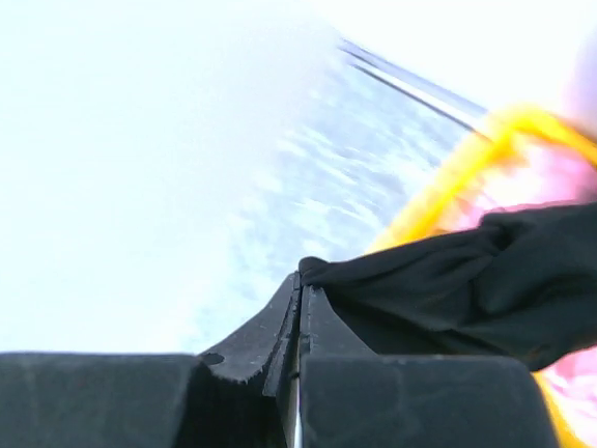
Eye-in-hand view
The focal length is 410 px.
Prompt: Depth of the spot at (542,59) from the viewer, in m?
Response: 0.297

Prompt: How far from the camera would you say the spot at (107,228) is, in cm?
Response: 64.3

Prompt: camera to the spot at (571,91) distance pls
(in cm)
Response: 31.1

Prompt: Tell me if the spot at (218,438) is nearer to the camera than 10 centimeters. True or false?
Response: True

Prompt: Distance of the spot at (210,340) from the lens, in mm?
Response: 750

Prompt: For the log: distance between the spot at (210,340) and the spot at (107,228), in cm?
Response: 26.9

